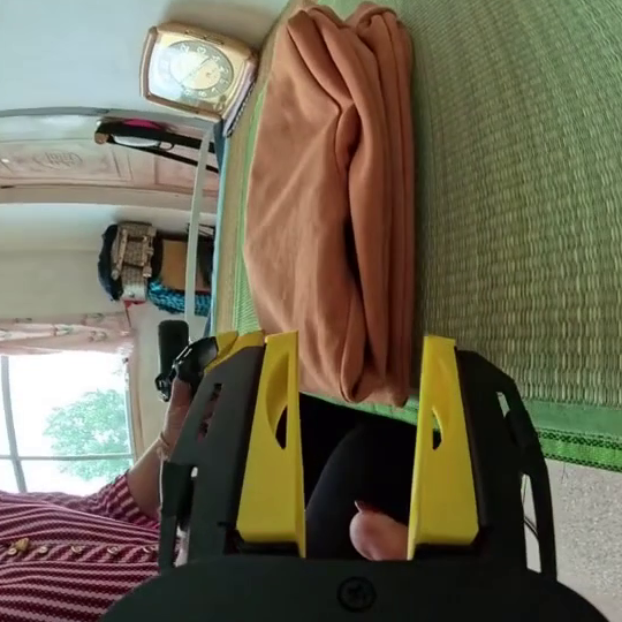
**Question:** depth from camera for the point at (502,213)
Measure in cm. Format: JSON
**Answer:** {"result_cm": 15.0}

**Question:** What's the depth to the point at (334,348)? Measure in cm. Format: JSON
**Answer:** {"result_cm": 19.5}

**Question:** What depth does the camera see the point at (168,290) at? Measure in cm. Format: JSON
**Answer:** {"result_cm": 226.2}

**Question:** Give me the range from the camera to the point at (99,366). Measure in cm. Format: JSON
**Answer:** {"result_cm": 260.1}

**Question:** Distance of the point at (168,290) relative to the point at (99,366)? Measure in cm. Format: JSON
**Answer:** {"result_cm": 115.0}

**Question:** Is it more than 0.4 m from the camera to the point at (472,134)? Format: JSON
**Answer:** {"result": false}

